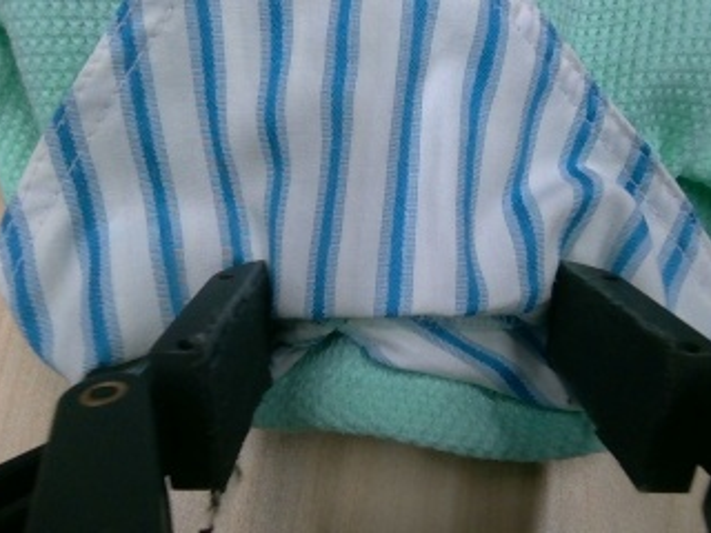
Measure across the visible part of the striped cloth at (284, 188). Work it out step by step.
Actual size ≈ 12.3 cm
Edge pixels: (28, 173), (693, 213)
Size in pixels = √((693 - 28)² + (213 - 173)²) = 666 px
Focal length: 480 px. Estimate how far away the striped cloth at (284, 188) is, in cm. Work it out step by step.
Depth = focal length · actual size / size in pixels = 480 · 12.3 / 666 = 8.9 cm
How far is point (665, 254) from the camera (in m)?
0.090
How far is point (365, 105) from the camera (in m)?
0.086
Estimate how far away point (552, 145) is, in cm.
8.9
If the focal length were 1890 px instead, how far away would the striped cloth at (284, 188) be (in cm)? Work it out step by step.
Depth = focal length · actual size / size in pixels = 1890 · 12.3 / 666 = 34.9 cm
